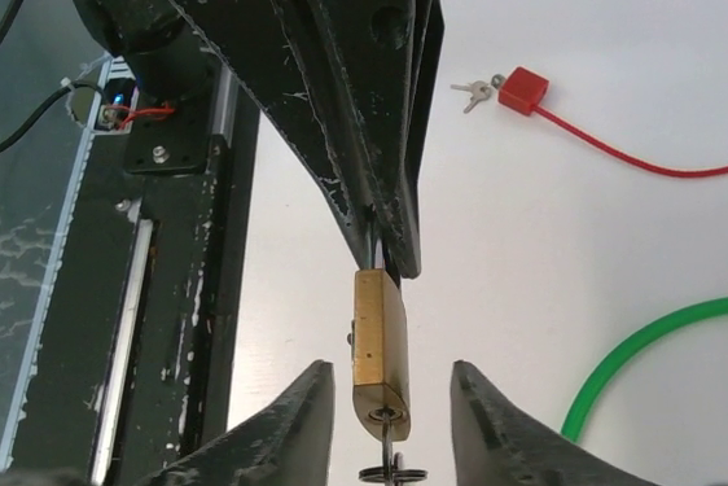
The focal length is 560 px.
> Would you say the key seen at [479, 90] is left or right of the gripper?
A: right B: left
A: right
> Report the distance the key seen at [479, 90] lies ahead of the fingertips along the gripper's heading.
A: 38 centimeters B: 82 centimeters C: 18 centimeters D: 8 centimeters
A: 38 centimeters
